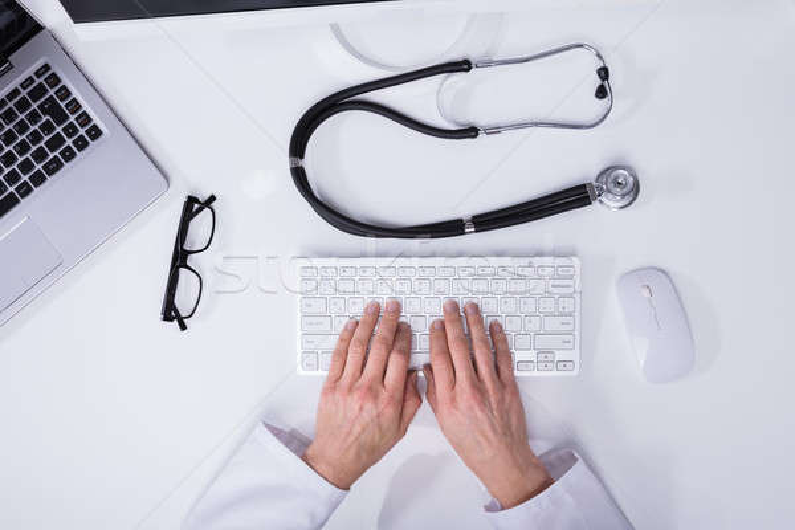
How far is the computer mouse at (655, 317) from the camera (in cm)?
67.2
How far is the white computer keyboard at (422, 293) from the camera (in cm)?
68.4
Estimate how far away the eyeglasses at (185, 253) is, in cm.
70.6
